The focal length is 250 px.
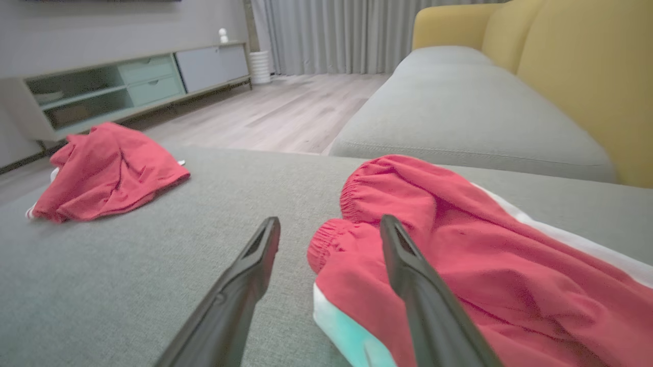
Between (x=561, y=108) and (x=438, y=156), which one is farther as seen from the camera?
(x=561, y=108)

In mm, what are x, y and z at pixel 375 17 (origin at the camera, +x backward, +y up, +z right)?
(-2990, 2261, 591)

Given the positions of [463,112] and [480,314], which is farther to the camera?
[463,112]

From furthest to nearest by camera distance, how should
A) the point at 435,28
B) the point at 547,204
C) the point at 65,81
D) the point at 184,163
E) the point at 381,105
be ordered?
the point at 435,28
the point at 65,81
the point at 381,105
the point at 184,163
the point at 547,204

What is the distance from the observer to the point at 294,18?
129.42 inches

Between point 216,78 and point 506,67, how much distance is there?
91.92 inches

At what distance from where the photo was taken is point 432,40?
7.387 feet

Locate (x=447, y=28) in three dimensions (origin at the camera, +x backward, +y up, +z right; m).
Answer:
(-2.148, 1.536, 1.052)

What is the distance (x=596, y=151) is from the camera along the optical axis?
0.45 meters

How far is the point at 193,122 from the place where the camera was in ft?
6.56

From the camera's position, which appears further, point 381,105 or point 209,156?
point 381,105

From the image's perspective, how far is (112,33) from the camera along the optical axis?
181.3 centimetres

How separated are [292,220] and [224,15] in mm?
3435

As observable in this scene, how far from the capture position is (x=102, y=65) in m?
1.56

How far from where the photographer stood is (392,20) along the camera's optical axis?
2.94 m

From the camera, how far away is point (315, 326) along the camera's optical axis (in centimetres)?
16.5

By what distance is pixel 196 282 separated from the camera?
20.2cm

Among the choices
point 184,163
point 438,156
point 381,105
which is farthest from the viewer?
point 381,105

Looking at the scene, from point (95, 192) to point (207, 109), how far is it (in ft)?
7.52

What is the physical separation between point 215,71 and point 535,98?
254.2cm

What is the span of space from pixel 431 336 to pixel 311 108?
2.17 metres

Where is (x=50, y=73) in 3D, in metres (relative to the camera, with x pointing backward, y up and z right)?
(-1.347, 0.756, -1.590)
